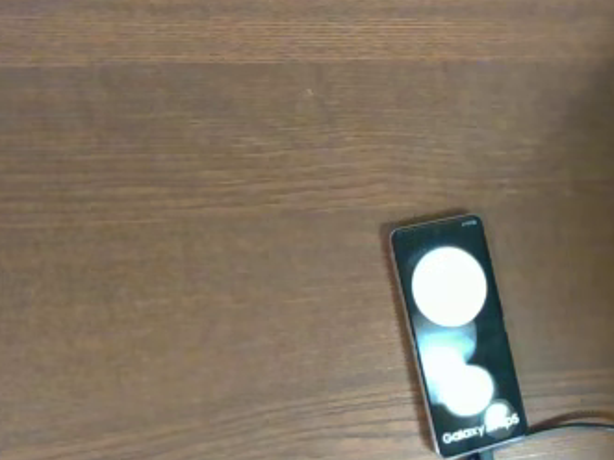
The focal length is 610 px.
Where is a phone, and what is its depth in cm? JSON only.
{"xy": [442, 247], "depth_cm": 42.9}
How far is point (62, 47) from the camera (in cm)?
39.1
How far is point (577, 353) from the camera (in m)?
0.456
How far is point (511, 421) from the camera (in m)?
0.433
